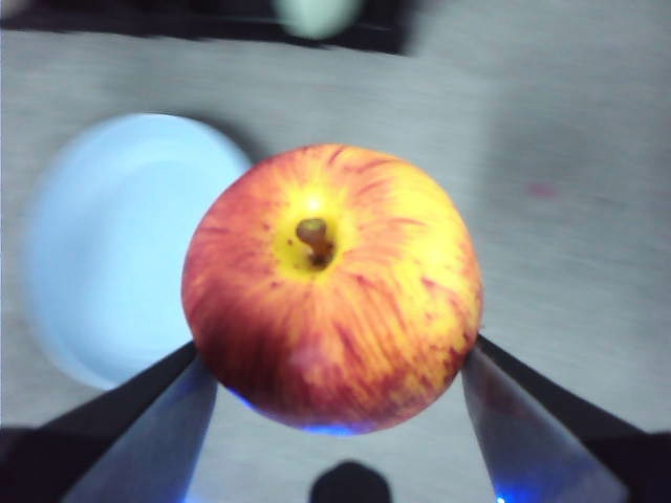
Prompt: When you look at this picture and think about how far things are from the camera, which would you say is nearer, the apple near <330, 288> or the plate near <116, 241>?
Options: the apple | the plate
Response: the apple

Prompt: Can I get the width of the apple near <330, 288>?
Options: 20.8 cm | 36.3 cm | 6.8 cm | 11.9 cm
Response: 6.8 cm

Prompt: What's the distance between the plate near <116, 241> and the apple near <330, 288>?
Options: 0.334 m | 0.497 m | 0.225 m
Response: 0.334 m

